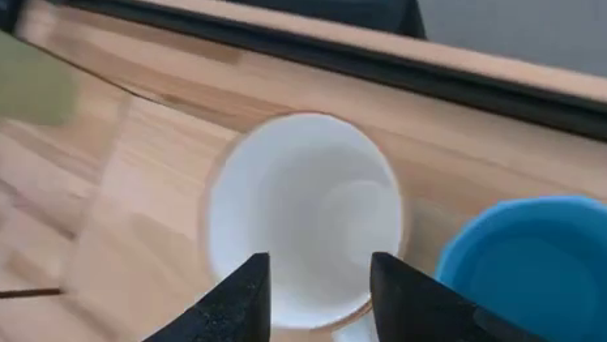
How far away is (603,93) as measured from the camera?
280 mm

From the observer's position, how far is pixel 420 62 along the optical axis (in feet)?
1.06

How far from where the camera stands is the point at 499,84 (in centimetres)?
29.8

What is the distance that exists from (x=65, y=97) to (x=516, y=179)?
46.5cm

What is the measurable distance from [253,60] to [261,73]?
0.66 inches

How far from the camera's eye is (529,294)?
0.24 meters

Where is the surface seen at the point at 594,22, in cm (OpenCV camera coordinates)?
(69.1, -35.1, 105.1)

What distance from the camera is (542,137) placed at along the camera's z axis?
296 millimetres

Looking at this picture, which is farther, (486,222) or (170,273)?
(170,273)

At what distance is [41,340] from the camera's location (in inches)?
17.56

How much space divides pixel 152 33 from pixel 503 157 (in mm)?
370

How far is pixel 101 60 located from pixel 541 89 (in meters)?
0.44

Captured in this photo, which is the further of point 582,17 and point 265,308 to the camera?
point 582,17

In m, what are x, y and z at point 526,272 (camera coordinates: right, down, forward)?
(0.125, 0.057, 0.240)

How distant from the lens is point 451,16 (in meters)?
1.19

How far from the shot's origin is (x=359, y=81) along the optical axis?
1.171 feet

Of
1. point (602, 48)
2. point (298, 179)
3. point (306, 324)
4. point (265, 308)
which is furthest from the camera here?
point (602, 48)
